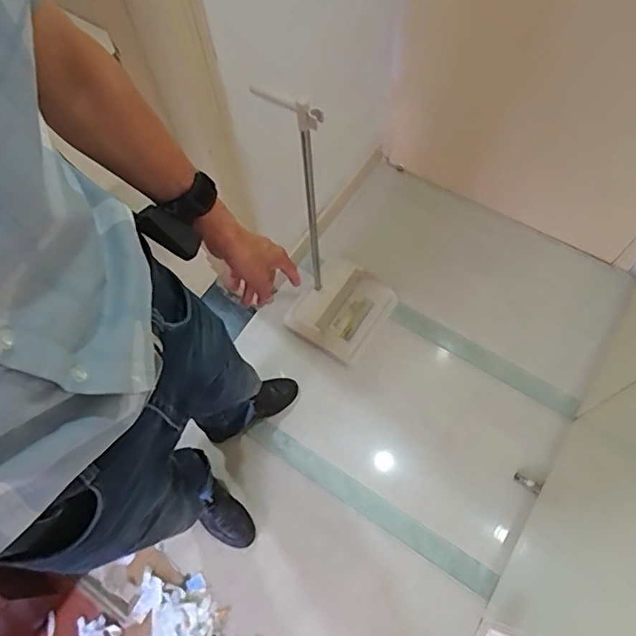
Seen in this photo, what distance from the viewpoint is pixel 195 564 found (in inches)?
51.51

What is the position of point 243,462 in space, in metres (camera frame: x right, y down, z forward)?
(-0.195, 0.378, 1.397)

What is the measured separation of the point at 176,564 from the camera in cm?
131.0

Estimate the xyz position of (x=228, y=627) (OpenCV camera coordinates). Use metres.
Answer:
(-0.209, 0.724, 1.253)

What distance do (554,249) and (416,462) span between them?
77.0cm

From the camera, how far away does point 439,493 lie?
1.386m

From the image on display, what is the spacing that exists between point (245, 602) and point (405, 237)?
114.5 cm

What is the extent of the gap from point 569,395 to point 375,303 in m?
0.584

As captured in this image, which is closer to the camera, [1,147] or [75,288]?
[1,147]

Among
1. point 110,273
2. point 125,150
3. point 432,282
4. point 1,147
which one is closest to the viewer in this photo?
point 1,147

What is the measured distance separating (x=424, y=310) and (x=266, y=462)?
0.686m

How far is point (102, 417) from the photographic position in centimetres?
39.1

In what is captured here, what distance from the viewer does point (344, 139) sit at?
163.2 centimetres

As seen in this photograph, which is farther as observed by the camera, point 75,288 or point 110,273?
point 110,273

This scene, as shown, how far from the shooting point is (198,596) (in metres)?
1.283

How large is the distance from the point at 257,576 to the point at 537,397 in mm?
865

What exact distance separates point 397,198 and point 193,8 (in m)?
1.059

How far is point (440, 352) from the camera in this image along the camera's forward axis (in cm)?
151.6

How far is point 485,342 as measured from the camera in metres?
1.583

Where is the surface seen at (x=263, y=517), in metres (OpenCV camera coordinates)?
(-0.137, 0.502, 1.349)

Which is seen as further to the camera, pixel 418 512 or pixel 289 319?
pixel 289 319

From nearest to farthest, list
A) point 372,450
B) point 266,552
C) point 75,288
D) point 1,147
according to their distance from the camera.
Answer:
point 1,147
point 75,288
point 266,552
point 372,450

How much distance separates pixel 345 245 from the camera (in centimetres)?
176.3
